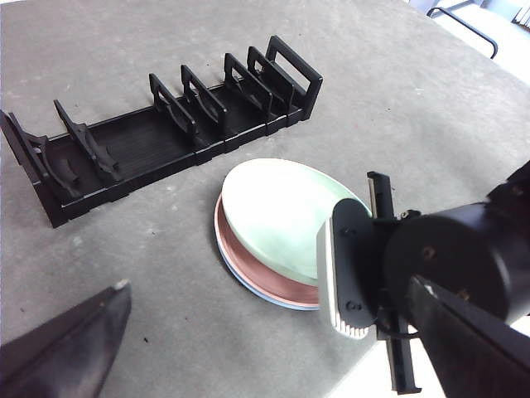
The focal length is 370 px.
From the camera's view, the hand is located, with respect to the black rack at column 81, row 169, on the right.
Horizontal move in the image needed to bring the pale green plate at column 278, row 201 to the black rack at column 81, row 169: left.
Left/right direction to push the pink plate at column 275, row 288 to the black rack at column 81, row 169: left.
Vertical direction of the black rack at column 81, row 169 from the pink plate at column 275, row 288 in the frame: up
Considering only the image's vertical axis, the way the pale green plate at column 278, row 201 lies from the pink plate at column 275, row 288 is up.
